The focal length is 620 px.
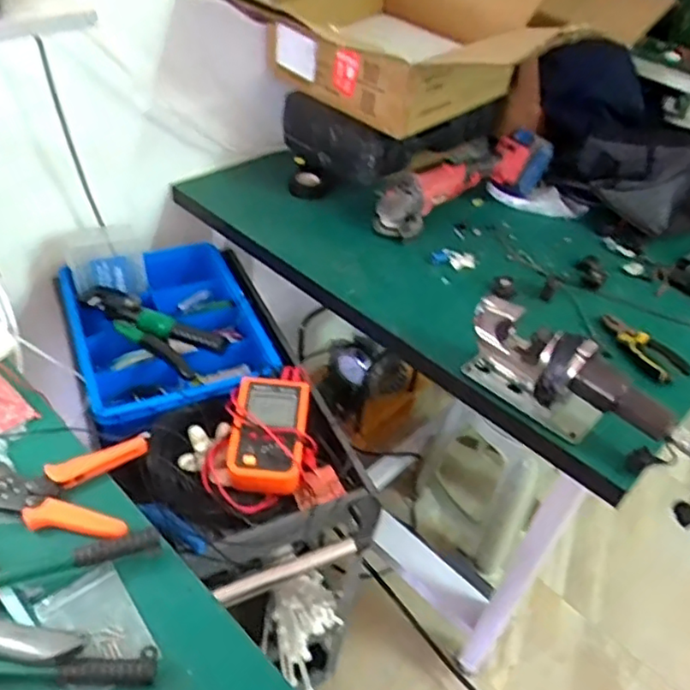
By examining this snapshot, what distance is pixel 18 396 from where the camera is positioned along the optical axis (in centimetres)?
82.4

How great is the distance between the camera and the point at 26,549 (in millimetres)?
670

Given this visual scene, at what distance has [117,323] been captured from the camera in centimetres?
106.3

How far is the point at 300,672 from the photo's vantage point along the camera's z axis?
1.057m

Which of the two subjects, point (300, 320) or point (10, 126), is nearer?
point (10, 126)

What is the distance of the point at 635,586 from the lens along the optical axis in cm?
161.7

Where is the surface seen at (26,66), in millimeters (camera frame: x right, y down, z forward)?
(-504, -442, 983)

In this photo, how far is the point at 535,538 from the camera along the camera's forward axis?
165.8 centimetres

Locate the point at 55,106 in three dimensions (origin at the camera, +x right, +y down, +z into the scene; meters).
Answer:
(-0.470, -0.387, 1.007)

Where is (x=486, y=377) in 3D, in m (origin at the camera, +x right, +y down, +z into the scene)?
(0.215, 0.050, 0.943)

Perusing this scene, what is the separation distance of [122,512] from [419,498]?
4.088ft

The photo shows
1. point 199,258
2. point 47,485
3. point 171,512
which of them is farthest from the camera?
point 199,258

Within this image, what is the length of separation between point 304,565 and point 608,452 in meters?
0.448

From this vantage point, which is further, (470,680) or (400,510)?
(400,510)

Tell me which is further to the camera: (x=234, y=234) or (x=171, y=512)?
(x=234, y=234)

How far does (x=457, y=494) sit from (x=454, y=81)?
3.545ft

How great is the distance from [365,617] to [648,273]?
3.271 feet

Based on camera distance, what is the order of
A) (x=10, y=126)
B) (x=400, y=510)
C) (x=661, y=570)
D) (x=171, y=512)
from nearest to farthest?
(x=171, y=512) < (x=10, y=126) < (x=661, y=570) < (x=400, y=510)

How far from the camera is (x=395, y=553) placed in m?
1.450

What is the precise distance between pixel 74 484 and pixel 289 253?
0.573 metres

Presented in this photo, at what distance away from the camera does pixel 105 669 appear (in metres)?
0.571

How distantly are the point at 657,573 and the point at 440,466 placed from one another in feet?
2.025

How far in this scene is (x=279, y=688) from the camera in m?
0.587
